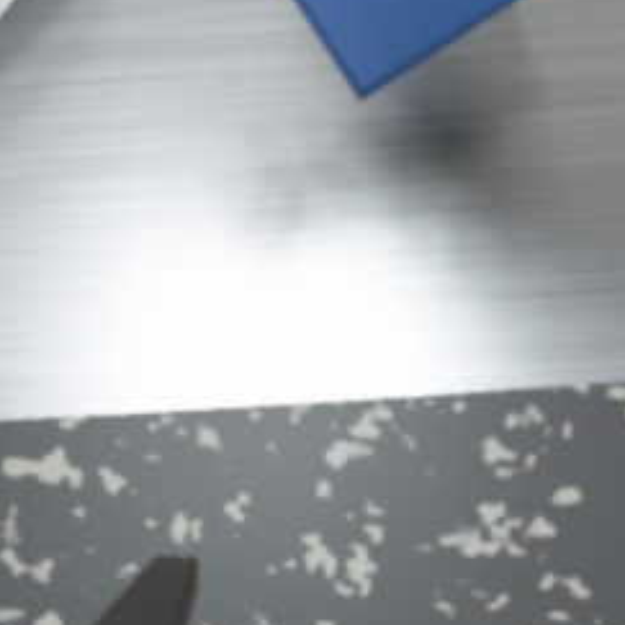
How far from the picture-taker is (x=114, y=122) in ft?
0.588

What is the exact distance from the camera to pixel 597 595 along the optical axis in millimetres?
200

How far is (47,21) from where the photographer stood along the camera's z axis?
175 mm

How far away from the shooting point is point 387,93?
0.175m
